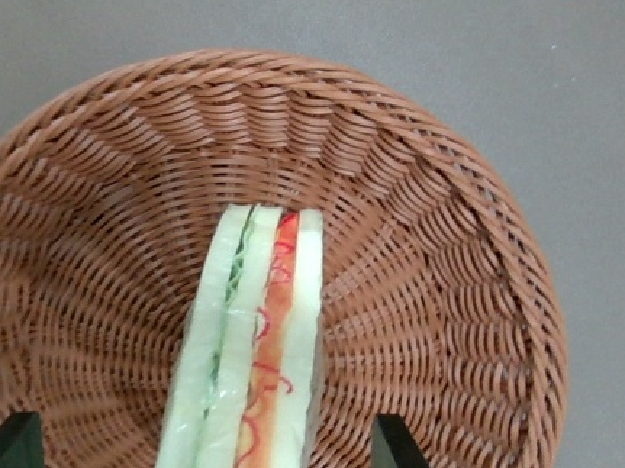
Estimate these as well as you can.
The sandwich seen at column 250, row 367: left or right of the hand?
Right.
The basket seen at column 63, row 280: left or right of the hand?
Left.
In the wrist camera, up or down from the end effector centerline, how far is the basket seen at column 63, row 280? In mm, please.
Up 12 mm.
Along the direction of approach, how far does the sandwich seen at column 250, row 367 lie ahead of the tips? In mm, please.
44 mm.
